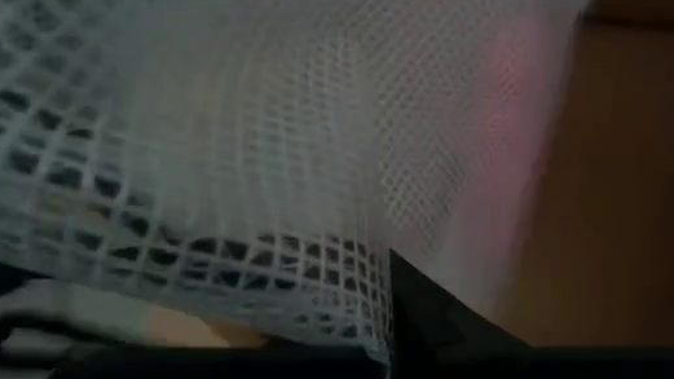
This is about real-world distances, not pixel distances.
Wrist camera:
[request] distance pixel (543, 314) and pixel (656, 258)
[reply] 83 millimetres
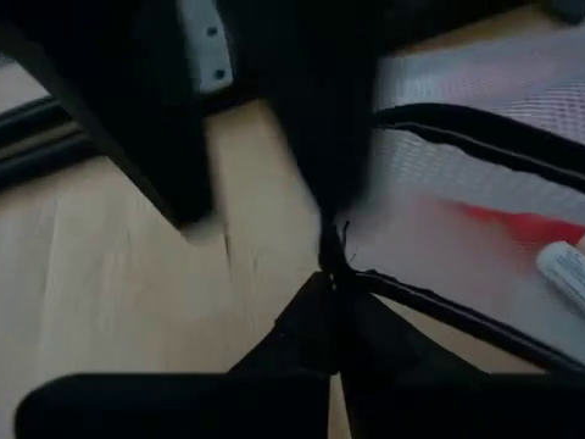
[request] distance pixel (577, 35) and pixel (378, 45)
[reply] 250 millimetres
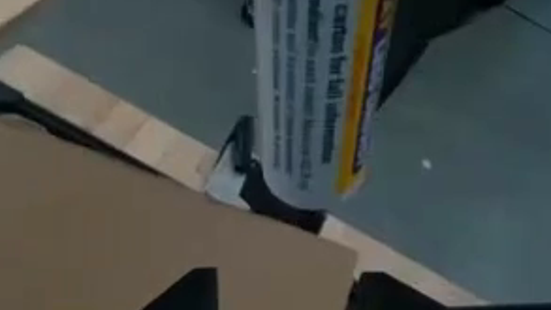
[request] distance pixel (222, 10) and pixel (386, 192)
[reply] 1170 millimetres
